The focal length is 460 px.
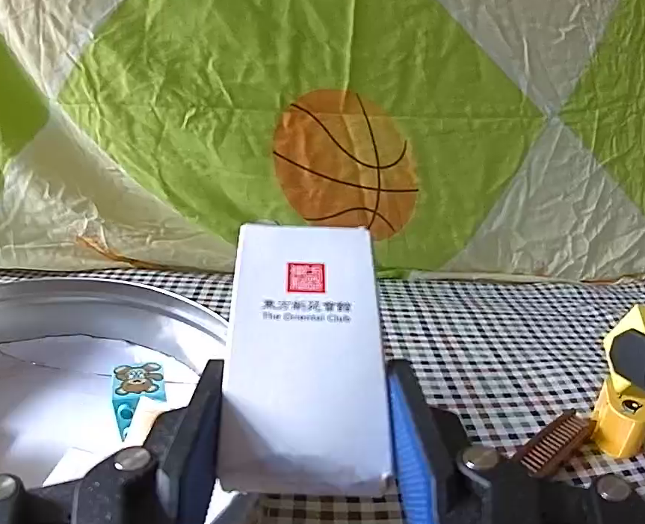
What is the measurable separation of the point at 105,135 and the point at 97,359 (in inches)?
9.67

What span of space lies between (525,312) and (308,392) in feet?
1.356

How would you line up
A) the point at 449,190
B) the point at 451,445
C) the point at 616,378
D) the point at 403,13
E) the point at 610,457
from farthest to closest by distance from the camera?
the point at 449,190 > the point at 403,13 > the point at 610,457 > the point at 616,378 > the point at 451,445

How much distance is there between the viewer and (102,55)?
381 millimetres

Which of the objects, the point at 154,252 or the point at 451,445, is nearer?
the point at 451,445

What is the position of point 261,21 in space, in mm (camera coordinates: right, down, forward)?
(-57, -230, 391)

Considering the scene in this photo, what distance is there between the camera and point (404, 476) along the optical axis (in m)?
0.091

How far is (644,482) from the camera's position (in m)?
0.208

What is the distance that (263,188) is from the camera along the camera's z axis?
0.452m

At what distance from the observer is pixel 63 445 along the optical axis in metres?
0.212

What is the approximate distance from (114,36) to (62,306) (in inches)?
10.54

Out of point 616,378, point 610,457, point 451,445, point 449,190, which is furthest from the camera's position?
point 449,190

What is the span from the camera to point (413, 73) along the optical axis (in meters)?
0.427

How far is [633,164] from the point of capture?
0.487 meters

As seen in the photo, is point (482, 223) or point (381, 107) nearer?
point (381, 107)

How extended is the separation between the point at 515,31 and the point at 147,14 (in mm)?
385

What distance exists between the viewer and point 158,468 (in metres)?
0.074

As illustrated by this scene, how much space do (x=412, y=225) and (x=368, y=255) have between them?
0.362m

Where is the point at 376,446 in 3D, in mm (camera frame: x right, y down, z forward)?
(13, 43, 100)

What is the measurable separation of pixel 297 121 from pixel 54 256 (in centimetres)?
31.2

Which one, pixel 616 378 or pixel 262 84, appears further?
pixel 262 84

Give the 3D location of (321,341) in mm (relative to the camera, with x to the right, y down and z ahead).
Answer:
(0, 20, 114)

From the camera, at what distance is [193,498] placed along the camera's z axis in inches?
2.96
